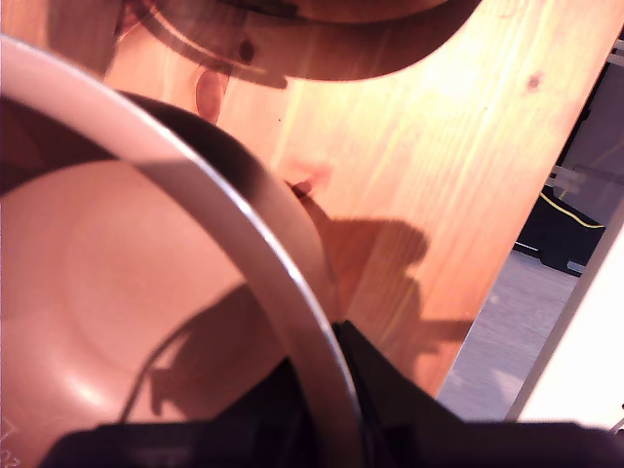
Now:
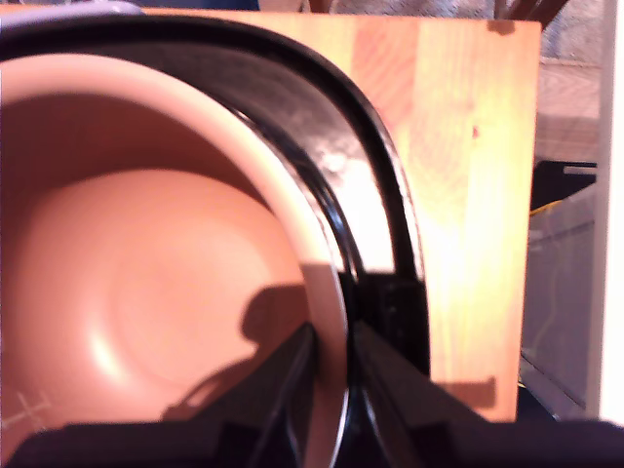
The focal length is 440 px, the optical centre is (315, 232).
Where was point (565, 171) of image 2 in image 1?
out of view
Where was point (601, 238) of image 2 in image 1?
out of view
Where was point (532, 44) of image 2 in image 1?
out of view
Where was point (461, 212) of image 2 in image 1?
out of view
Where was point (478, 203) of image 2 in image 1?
out of view
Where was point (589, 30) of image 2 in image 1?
out of view
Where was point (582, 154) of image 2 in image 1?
out of view
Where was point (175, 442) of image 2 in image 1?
on the gripper
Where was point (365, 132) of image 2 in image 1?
out of view
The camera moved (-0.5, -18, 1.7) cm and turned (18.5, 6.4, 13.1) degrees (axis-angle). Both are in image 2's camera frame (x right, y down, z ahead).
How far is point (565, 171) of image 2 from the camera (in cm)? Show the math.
Match in image 1: out of view, so can't triangulate
Depth ≈ 73.4 cm
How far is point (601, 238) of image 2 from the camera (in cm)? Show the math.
Match in image 1: out of view, so can't triangulate
Depth ≈ 28.1 cm
